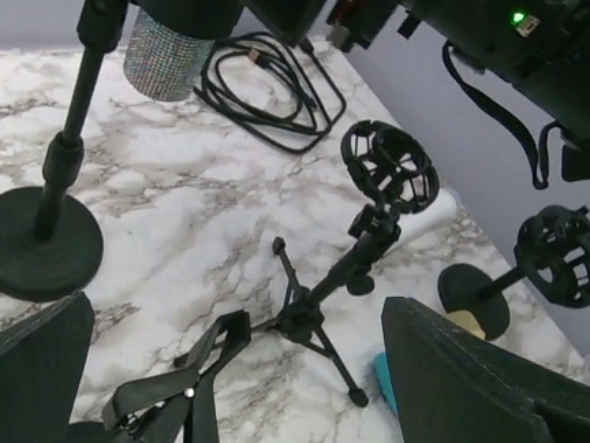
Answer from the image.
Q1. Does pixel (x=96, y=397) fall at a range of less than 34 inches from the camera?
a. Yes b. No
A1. a

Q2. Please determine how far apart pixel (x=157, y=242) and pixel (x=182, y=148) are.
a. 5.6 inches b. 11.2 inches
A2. a

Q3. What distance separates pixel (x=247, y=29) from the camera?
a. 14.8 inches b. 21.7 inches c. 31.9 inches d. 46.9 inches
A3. c

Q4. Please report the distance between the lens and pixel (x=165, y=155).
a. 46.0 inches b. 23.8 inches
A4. b

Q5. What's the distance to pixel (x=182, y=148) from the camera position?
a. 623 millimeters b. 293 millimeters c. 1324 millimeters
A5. a

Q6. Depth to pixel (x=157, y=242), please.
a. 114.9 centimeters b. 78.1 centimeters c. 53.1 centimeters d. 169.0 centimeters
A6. c

